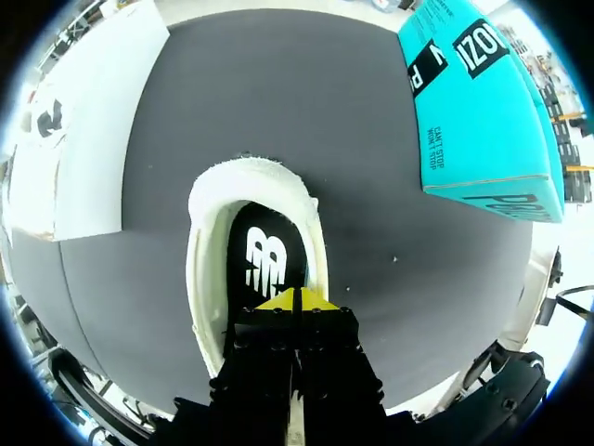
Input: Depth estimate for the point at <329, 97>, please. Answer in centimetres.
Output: 17.6
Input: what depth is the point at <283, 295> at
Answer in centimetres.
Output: 9.7
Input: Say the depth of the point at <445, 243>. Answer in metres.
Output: 0.203
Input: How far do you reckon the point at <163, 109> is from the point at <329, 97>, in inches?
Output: 7.2
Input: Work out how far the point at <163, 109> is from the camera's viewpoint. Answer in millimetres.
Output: 153
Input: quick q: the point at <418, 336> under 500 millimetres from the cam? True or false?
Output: true
